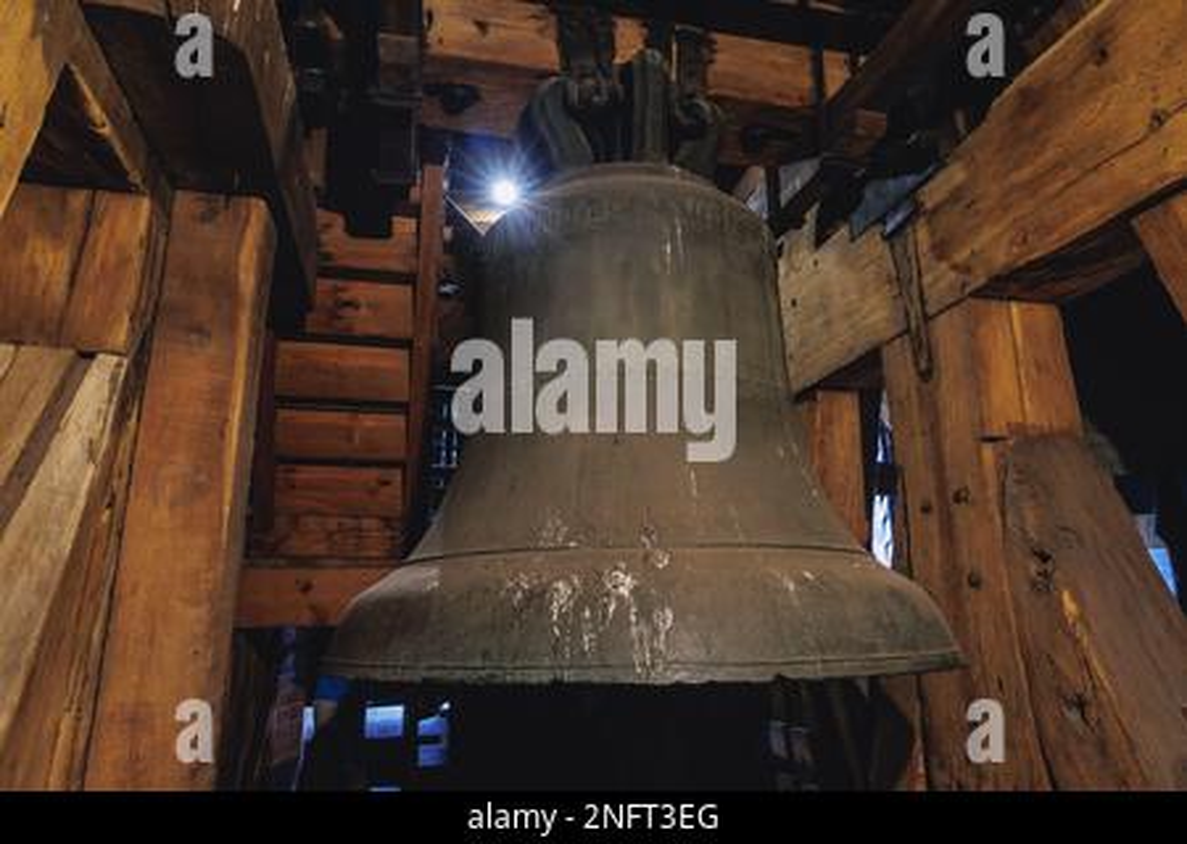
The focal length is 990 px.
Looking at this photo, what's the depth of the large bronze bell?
7.0 feet

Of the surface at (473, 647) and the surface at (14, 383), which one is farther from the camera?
the surface at (14, 383)

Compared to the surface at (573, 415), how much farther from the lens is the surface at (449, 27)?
2.4 feet

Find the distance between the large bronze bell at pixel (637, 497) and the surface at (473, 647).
1.6 feet

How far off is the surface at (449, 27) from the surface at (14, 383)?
5.3 feet

